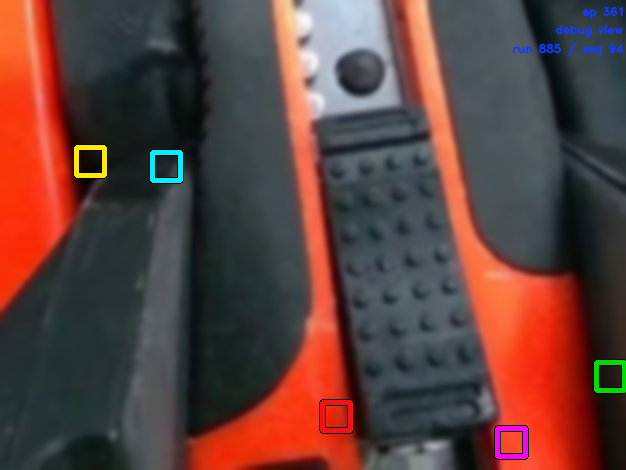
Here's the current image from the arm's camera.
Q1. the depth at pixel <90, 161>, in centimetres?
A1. About 9.8 centimetres

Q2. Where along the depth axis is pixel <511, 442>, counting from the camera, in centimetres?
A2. About 8.7 centimetres

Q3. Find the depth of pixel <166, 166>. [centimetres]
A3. About 9.6 centimetres

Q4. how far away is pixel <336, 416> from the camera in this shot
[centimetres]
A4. About 8.7 centimetres

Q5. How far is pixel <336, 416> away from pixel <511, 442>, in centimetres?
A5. About 1.6 centimetres

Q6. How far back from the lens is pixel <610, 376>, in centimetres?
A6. About 8.5 centimetres

